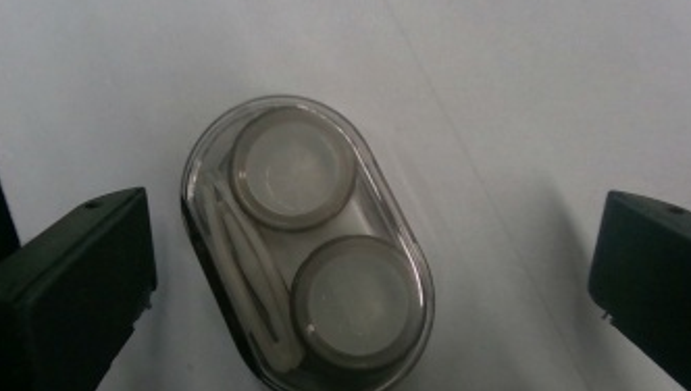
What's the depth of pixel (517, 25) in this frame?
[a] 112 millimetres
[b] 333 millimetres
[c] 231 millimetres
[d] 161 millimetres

a

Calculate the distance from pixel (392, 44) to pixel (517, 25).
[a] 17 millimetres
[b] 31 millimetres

b

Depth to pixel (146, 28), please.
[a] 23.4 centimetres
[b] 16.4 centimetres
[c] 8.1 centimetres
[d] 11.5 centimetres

d

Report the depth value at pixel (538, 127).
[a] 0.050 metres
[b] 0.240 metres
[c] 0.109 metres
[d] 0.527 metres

c

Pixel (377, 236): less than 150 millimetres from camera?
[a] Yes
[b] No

a

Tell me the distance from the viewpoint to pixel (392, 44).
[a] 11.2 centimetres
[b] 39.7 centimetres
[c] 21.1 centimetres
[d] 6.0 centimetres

a

